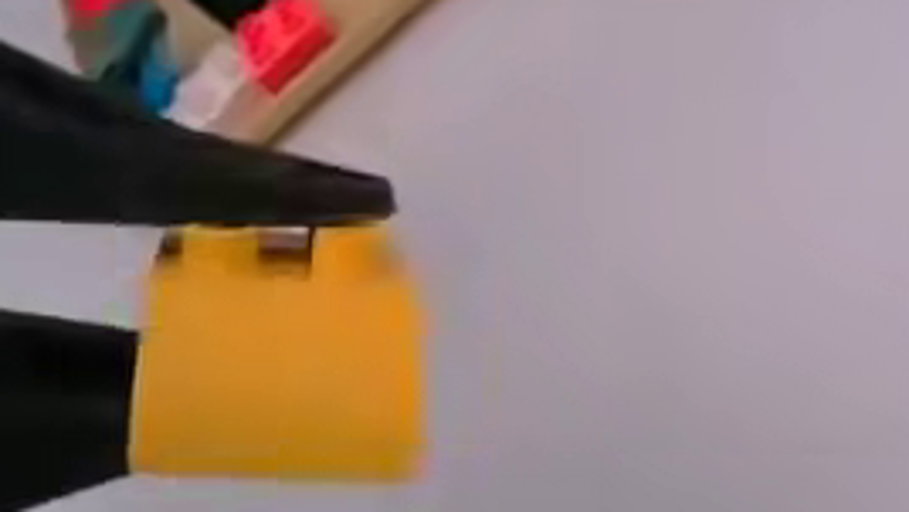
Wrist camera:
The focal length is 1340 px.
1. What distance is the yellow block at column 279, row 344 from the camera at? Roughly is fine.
6 in
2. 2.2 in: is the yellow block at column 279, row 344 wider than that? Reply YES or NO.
NO
